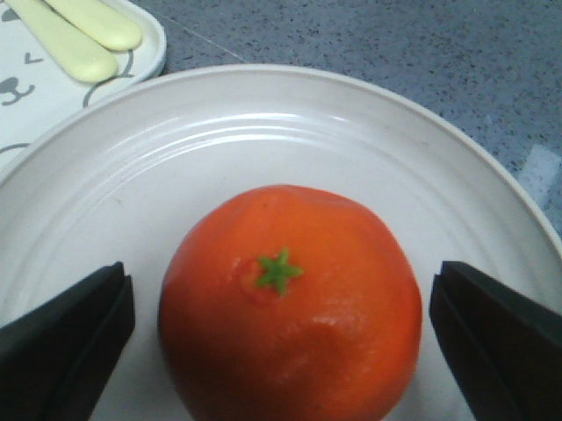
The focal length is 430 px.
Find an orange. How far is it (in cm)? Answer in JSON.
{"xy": [314, 342], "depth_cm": 8.8}
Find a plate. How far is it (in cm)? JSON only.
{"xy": [111, 188], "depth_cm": 16.3}
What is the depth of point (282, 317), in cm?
9.0
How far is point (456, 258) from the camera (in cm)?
15.7
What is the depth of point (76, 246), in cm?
15.2
